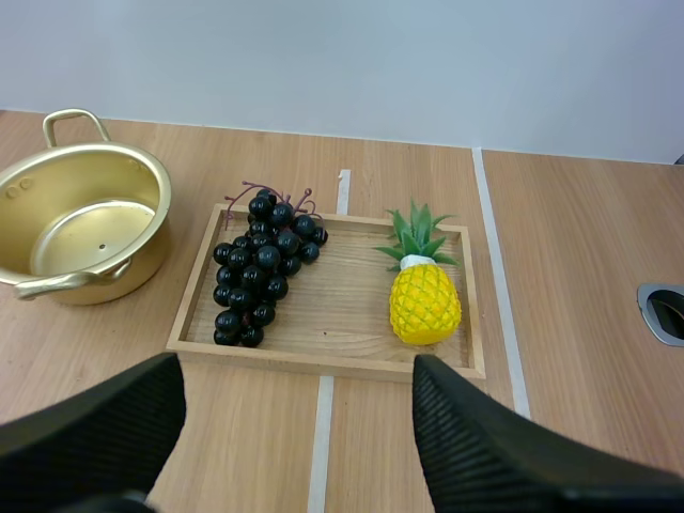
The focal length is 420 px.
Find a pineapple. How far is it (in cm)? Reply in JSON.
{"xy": [423, 298], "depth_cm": 32.8}
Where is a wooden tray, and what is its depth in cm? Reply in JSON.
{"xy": [331, 330], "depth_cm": 37.1}
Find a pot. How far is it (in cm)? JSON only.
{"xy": [83, 207], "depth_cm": 43.1}
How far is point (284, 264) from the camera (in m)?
0.377
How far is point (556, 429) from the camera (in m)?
0.339
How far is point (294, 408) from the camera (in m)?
0.339
